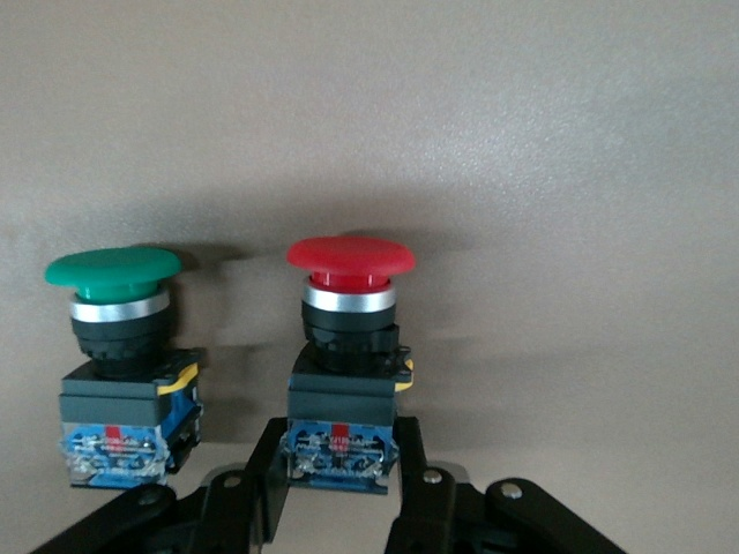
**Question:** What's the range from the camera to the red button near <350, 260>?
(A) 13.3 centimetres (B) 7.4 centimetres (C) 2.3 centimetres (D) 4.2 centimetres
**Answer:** A

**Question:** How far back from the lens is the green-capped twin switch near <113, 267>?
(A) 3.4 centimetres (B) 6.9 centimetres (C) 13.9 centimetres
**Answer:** C

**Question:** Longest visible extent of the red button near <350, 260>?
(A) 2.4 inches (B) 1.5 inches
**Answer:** B

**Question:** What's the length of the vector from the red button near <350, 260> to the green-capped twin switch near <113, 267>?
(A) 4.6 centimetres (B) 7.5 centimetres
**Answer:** B

